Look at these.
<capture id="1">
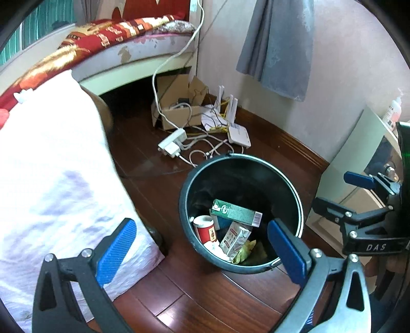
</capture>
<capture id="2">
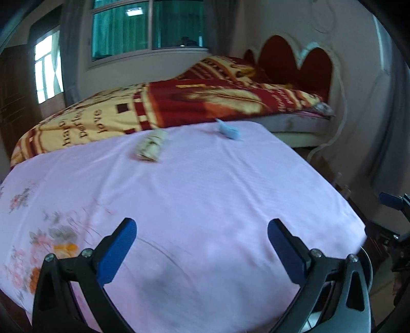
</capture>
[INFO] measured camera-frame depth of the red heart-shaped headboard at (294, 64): 0.855 m.
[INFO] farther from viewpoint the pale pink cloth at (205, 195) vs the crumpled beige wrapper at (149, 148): The crumpled beige wrapper.
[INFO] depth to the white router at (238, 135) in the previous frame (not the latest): 0.707 m.
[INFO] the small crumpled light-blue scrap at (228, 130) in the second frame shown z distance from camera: 0.414 m.
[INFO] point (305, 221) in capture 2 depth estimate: 0.196 m.
